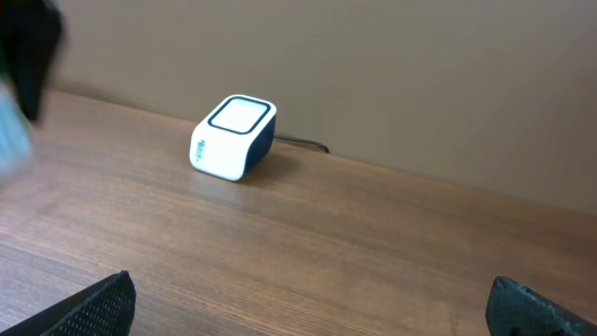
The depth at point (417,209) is 517 mm.
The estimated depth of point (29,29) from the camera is 196 mm.
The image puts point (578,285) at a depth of 408 mm.
